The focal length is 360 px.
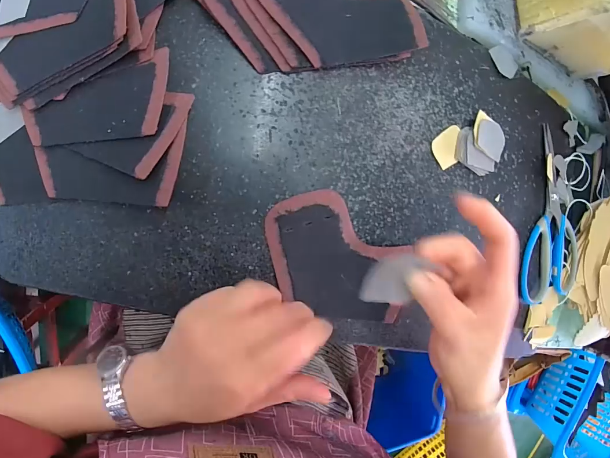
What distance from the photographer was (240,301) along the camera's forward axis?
0.635 ft

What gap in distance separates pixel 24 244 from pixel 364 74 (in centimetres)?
29.6

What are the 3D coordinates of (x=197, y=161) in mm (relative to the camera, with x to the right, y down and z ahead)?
(-75, -48, 241)

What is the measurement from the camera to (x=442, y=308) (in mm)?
191

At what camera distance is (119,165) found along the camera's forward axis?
0.689ft

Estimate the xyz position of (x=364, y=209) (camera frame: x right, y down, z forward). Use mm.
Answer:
(47, -15, 279)

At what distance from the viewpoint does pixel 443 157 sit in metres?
0.289

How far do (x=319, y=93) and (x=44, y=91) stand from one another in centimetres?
20.1

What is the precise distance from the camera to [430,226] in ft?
0.973

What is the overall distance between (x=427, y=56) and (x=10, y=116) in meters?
0.335

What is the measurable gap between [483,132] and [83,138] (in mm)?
319

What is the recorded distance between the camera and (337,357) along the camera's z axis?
404 mm

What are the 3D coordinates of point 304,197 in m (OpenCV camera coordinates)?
(0.000, -0.023, 0.262)

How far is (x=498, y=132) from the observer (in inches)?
11.38

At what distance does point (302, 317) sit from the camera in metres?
0.200

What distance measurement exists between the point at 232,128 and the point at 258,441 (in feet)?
0.722

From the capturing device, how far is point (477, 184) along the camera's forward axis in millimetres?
303

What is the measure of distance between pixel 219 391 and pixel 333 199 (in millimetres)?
158
